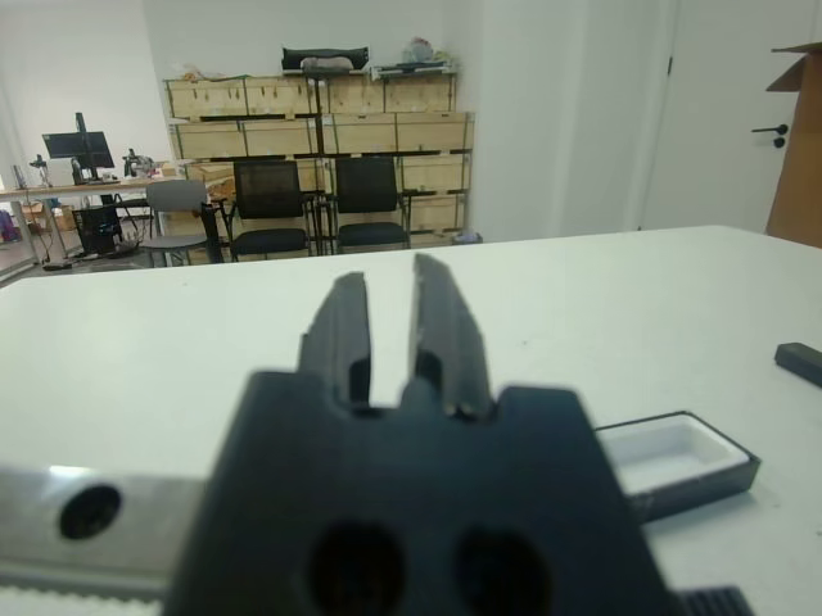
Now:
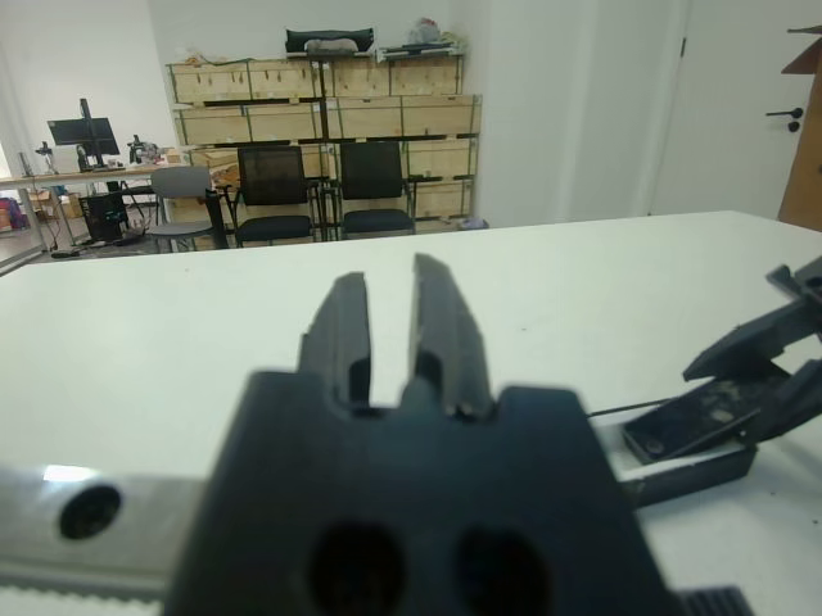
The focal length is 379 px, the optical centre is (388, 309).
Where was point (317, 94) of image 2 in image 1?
[313, 110]
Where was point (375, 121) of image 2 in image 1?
[370, 137]
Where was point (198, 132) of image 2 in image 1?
[194, 147]
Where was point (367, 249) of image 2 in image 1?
[363, 262]
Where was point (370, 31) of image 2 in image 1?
[365, 50]
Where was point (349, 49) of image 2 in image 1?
[345, 67]
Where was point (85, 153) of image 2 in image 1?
[80, 166]
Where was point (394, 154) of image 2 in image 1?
[389, 169]
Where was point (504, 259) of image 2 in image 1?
[500, 273]
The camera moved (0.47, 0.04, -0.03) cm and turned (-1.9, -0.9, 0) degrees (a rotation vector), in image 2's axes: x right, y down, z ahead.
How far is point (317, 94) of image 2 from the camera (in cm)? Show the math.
Same point in image 1: (313, 110)
Lens distortion: small
With the camera's turn undone = (313, 110) rotated by (1.9, 0.9, 0) degrees = (318, 94)
Disparity in x = 318 − 317 = 1 px, too small to triangulate
Depth ≈ 260.5 cm
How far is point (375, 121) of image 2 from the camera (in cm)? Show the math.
Same point in image 1: (370, 137)
Lens distortion: small
With the camera's turn undone = (370, 137) rotated by (1.9, 0.9, 0) degrees = (376, 122)
Disparity in x = 376 − 375 = 1 px, too small to triangulate
Depth ≈ 257.5 cm
